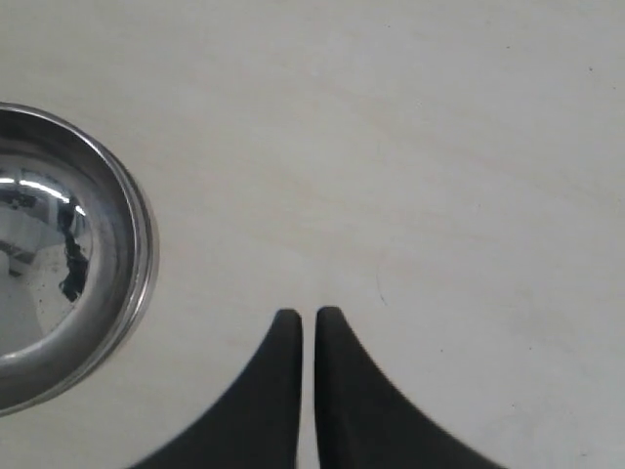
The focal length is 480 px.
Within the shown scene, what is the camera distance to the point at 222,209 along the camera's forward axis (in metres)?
0.30

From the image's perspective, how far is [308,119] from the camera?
0.32m

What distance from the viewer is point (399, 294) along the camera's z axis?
0.989ft

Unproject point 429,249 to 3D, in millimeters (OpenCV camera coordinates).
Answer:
(75, 21, 308)

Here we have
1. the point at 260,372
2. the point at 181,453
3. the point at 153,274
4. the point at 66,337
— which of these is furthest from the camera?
the point at 153,274

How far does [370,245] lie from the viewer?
305 mm

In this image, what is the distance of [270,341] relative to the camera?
9.7cm

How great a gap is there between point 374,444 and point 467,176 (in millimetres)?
277

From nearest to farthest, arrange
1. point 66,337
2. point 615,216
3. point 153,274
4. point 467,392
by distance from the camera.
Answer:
point 66,337
point 153,274
point 467,392
point 615,216

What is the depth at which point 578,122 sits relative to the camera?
13.03 inches

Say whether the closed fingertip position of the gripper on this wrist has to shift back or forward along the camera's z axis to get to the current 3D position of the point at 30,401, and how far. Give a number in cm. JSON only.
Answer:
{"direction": "forward", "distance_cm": 7.9}

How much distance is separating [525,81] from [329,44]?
13.7 centimetres

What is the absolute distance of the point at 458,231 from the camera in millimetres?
311

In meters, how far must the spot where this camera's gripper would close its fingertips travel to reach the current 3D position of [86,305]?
0.14

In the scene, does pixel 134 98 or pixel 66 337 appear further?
pixel 134 98

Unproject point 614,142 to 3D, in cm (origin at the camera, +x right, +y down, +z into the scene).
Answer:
(20.6, -5.0, 33.0)

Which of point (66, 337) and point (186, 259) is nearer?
point (66, 337)

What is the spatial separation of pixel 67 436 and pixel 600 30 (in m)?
0.43

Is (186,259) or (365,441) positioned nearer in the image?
(365,441)

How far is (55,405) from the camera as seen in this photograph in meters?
0.28

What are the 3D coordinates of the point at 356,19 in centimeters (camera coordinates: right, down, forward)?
(3.1, -13.5, 33.2)

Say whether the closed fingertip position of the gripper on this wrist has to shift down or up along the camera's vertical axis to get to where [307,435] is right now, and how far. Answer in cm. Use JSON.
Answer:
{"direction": "down", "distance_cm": 9.7}

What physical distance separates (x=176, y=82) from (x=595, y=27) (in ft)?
0.97

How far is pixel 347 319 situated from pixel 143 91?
0.639 ft

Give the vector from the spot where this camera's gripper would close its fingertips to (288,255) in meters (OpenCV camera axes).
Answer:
(-0.014, -0.007, 0.180)

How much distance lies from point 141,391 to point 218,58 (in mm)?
213

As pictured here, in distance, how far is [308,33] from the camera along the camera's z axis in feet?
1.07
